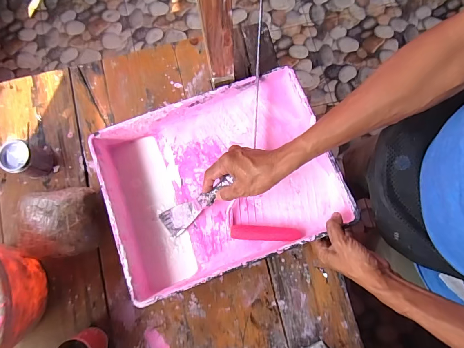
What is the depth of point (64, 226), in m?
0.473
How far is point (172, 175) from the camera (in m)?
0.466
